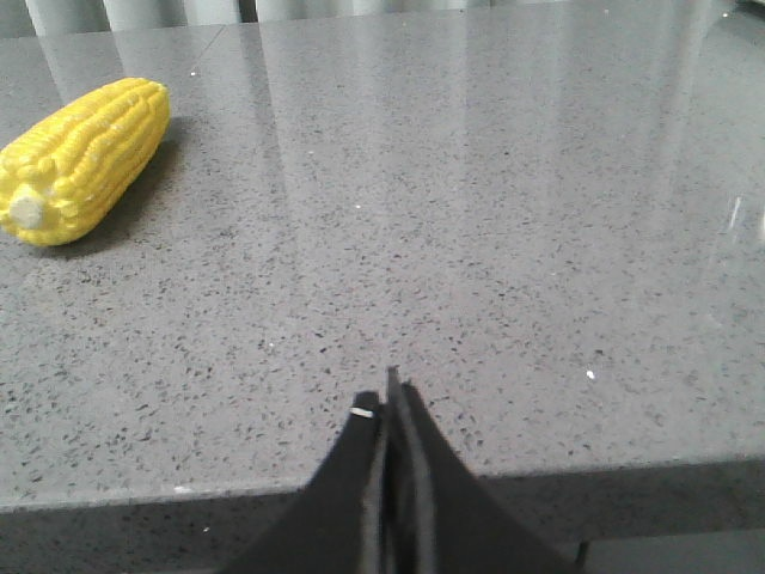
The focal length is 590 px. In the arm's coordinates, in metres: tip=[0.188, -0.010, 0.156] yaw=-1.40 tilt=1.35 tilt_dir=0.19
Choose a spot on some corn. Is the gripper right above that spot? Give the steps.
Corn: pixel (67, 170)
Where the gripper would land: below the image
Error right in the image: about -0.142 m
Error up in the image: about 0.161 m
Image right, in the arm's axes = (cos(yaw), sin(yaw)) = (cos(-1.40), sin(-1.40)) = (0.170, -0.985)
Image up, in the arm's axes = (-sin(yaw), cos(yaw)) = (0.985, 0.170)
Move = error right * image right + error up * image up = -0.142 * (0.170, -0.985) + 0.161 * (0.985, 0.170) = (0.134, 0.167) m
New position = tip + move = (0.188, -0.010) + (0.134, 0.167) = (0.322, 0.157) m
Distance to move = sqrt(0.134^2 + 0.167^2) = 0.214 m
Lined up (within 0.02 m)? 0.214 >= 0.02, so no
